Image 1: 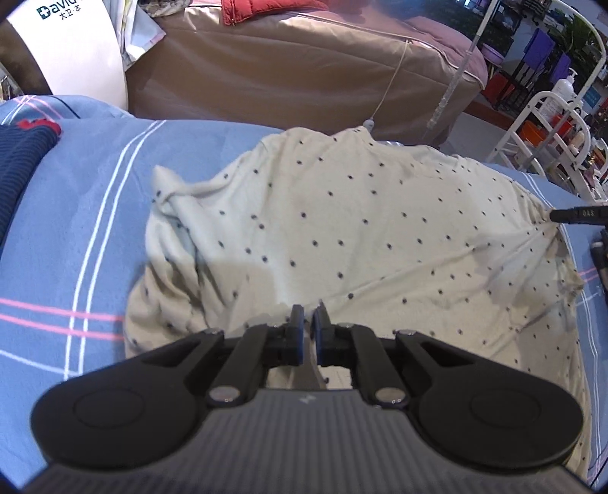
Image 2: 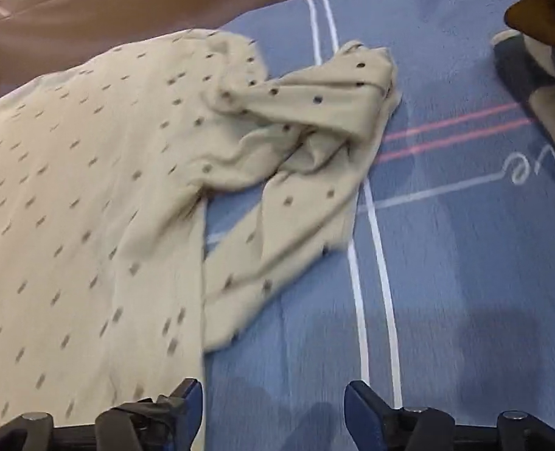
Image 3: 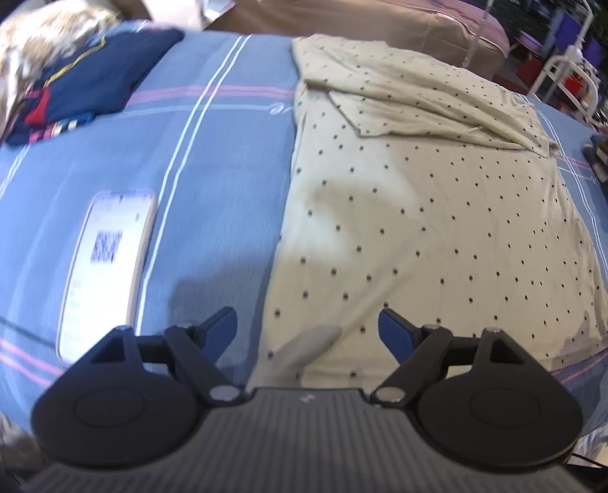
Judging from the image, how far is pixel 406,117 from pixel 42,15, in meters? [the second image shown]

Around 1.017 meters.

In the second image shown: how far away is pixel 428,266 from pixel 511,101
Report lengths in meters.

Looks like 0.120 meters.

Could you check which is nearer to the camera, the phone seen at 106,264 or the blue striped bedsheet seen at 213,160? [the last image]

The phone, it seems.

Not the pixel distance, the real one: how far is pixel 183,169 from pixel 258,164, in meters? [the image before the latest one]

It's about 0.042 meters.

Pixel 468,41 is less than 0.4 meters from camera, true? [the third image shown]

No.

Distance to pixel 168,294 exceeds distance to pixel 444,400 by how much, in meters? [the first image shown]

0.104 meters, approximately.

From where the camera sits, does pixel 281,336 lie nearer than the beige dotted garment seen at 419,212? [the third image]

Yes.

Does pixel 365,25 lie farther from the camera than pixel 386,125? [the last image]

Yes.

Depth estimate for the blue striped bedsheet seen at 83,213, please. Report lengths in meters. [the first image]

Approximately 0.184 meters.

